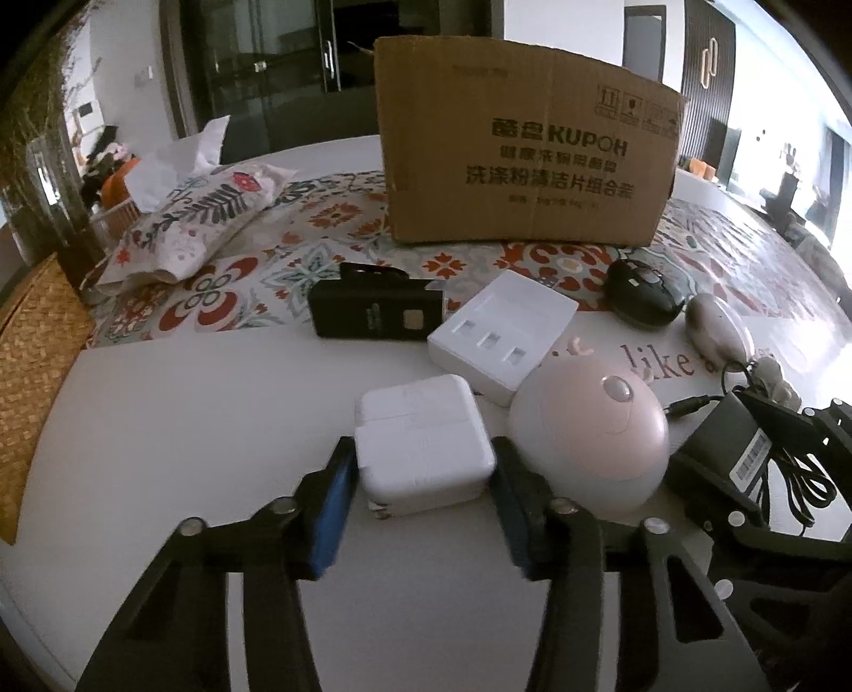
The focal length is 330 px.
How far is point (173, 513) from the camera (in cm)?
10.9
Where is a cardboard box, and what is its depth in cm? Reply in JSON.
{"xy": [507, 140], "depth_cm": 16.4}
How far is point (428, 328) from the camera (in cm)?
16.2
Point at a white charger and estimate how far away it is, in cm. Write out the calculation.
Position in the image: (424, 450)
Edges: (357, 459), (486, 431)
Span in pixels = sqrt((486 - 357)^2 + (459 - 431)^2) = 132 px
Actual span: about 4.3 cm
Depth = focal length * actual span / span in pixels = 330 * 4.3 / 132 = 10.8 cm
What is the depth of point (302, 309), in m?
0.193
